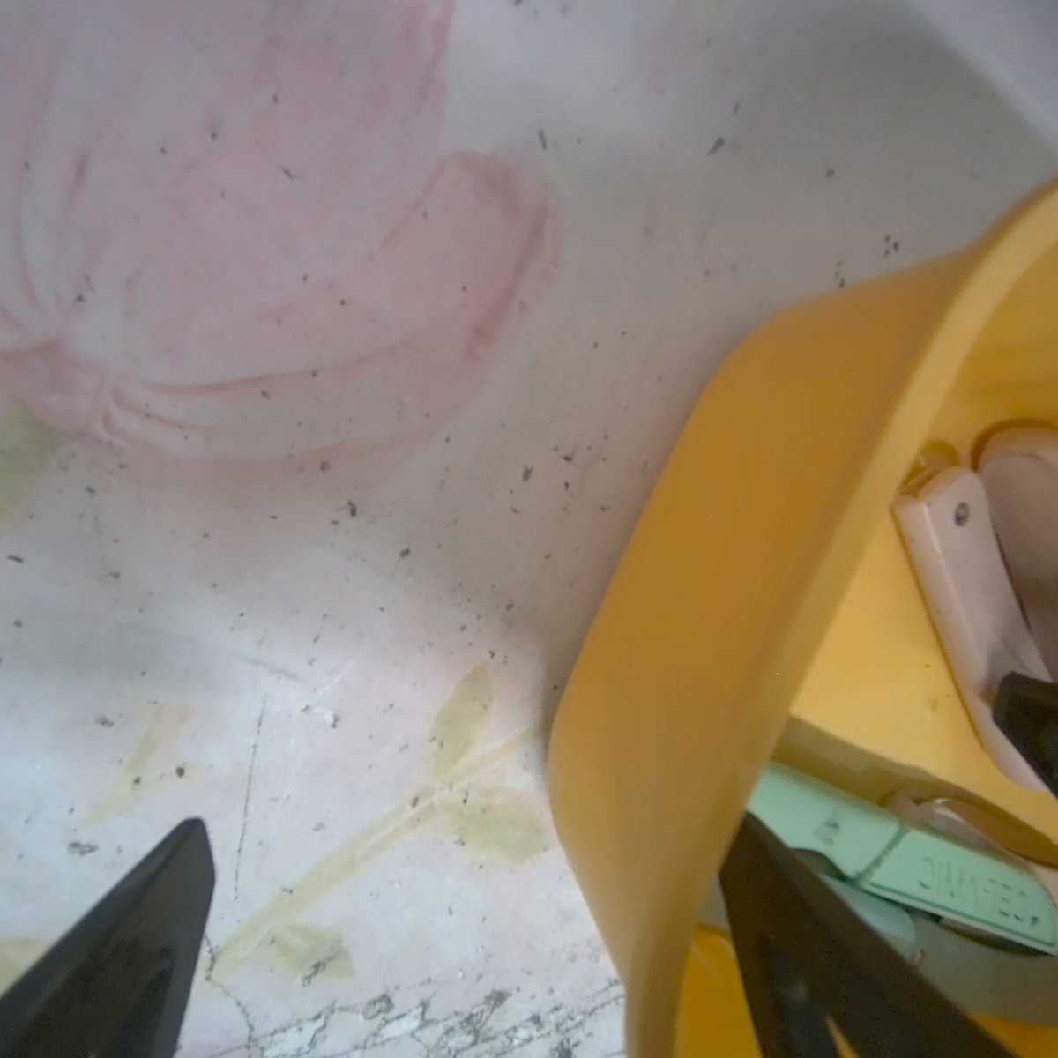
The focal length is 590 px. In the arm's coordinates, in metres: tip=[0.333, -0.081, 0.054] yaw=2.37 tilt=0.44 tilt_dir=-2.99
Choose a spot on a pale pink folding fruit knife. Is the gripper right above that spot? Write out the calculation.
Pale pink folding fruit knife: pixel (962, 603)
Spot straight below the gripper: (424, 738)
Gap right in the picture ≈ 0.133 m
Gap up in the picture ≈ 0.023 m
Picture right, in the arm's axes = (cos(yaw), sin(yaw)) = (cos(2.37), sin(2.37)) = (-0.717, 0.697)
Picture up, in the arm's axes = (-sin(yaw), cos(yaw)) = (-0.697, -0.717)
Move = gap right · picture right + gap up · picture up = 0.133 · (-0.717, 0.697) + 0.023 · (-0.697, -0.717) = (-0.111, 0.076) m
Target = tip + move = (0.333, -0.081) + (-0.111, 0.076) = (0.222, -0.005) m
Distance to move = √((-0.111)² + 0.076²) = 0.135 m
Lined up (within 0.02 m)? 0.135 ≥ 0.02, so no
